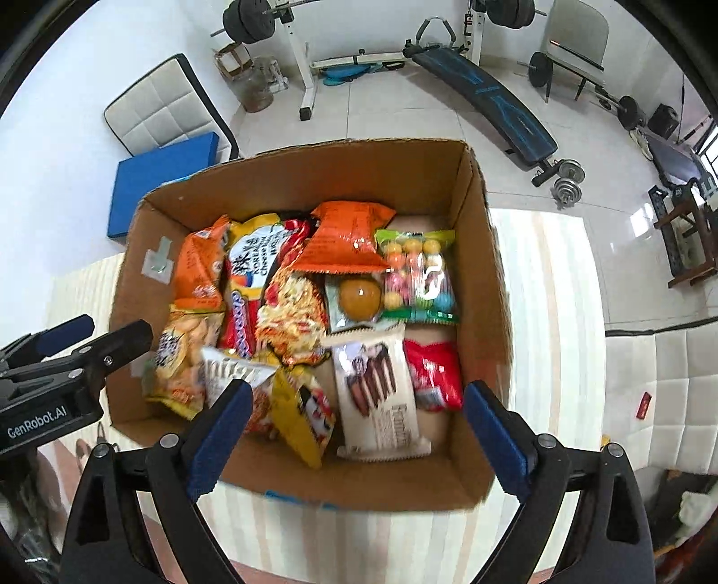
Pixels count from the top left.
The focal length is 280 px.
### Point x=522, y=339: less than 0.1 m from camera?
No

### Estimate how far from the lens point x=181, y=242 is. (in metres) Roughly is fine.
0.29 m

### Now find how far point x=497, y=167 is from point x=181, y=242. (in metres) Roughly is fine.
1.23 m

### Looking at this photo, what's the depth of point x=382, y=185 (metres)? Roughly is fine.
0.23 m

### distance camera point x=497, y=167
(in metres) Roughly is fine.
1.01 m

### I need to know: is point x=330, y=477 nearer the camera than point x=354, y=199 is?
Yes

### What is the Euclidean distance between point x=518, y=143 and point x=330, y=477 (metres)? Roughly is fine.
1.34 m

### Measure how far point x=382, y=185 and point x=354, y=199 are from each other. (in metres) Roughly is fine.
0.03 m

